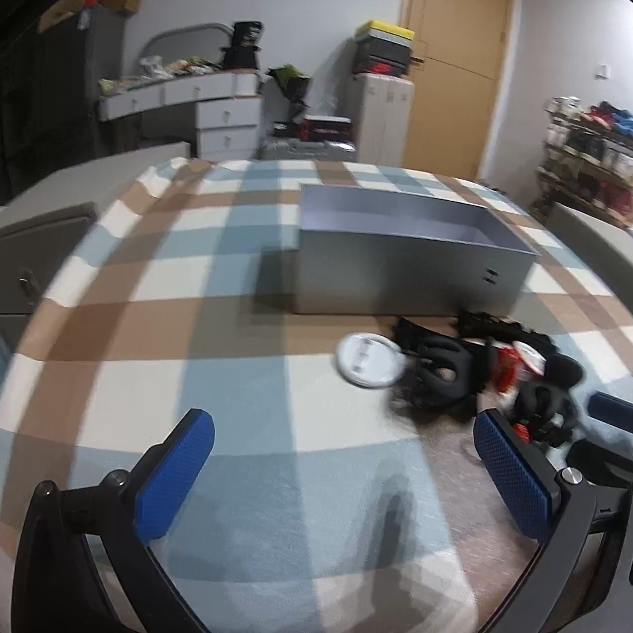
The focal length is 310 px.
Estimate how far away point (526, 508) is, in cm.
6.3
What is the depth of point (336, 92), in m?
1.63
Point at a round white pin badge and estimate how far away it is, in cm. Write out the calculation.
Pixel: (367, 358)
Opposite edges: (335, 349), (404, 372)
Apparent span = sqrt((404 - 335)**2 + (372 - 349)**2) = 73 px
True span ~ 4.4 cm
Depth = focal length * true span / apparent span = 310 * 4.4 / 73 = 18.7 cm
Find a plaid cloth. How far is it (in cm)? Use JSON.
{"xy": [193, 305], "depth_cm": 20.7}
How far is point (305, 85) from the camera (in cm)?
140.4
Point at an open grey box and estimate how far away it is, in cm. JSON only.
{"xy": [408, 265], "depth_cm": 19.4}
